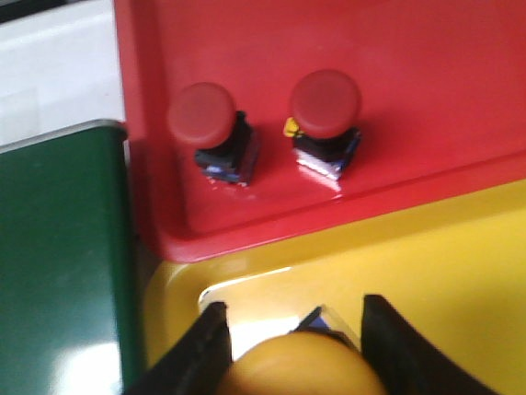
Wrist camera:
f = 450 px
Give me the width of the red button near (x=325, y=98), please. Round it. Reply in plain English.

Somewhere near 4 cm.

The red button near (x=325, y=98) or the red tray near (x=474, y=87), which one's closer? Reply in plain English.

Should be the red button.

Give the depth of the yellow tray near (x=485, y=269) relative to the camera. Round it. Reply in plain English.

The depth is 28 cm.

